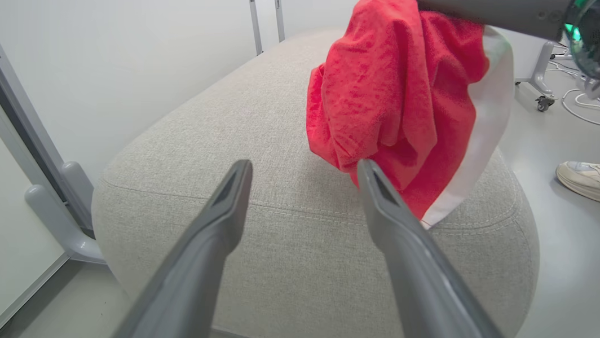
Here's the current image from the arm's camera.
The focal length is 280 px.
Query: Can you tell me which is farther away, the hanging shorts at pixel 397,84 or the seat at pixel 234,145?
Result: The seat
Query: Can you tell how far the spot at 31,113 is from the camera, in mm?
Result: 524 mm
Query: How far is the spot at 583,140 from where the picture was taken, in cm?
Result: 84.5 cm
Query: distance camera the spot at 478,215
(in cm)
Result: 24.8 cm
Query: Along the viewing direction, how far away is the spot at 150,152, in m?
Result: 0.379 m
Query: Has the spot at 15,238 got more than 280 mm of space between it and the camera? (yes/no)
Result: Yes
